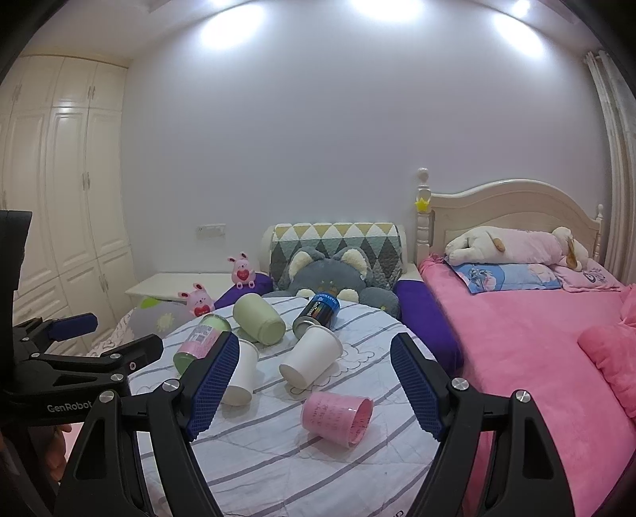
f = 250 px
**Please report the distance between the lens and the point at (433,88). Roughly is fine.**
~91 centimeters.

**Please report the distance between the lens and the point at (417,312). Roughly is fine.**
~77 centimeters.

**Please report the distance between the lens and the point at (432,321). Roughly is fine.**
~71 centimeters.

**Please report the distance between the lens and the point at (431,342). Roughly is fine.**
~63 centimeters.

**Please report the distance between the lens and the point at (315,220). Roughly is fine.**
~131 centimeters.

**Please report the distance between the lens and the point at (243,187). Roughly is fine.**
~132 centimeters.

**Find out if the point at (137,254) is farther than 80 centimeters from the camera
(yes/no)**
Yes.

